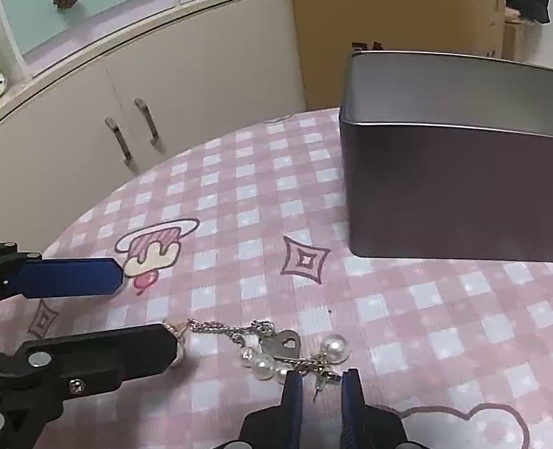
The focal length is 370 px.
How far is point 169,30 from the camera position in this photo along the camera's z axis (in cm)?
64.6

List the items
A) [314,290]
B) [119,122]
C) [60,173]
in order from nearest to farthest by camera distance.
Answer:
[314,290] → [60,173] → [119,122]

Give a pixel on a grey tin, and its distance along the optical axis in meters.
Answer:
(494,188), 0.125 meters

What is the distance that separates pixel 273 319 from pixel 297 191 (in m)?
0.085

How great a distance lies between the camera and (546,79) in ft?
0.534

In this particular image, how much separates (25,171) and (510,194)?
26.31 inches

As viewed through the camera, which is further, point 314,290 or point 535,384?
point 314,290

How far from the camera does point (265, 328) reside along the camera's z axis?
0.487 feet

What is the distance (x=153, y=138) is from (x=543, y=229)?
710 mm

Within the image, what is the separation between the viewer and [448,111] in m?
0.198

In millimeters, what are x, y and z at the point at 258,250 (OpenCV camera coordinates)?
(-9, 13, 183)

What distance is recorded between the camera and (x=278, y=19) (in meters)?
0.832

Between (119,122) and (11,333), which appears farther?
(119,122)

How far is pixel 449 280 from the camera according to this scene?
0.483ft

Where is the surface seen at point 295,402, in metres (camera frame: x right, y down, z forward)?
(0.005, 0.050, 0.095)

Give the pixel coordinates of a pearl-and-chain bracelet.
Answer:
[282,350]

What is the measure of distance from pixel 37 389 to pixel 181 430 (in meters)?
0.064

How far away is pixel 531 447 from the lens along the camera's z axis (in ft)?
0.286

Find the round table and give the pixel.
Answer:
[530, 319]

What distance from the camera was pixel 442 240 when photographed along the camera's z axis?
150 mm
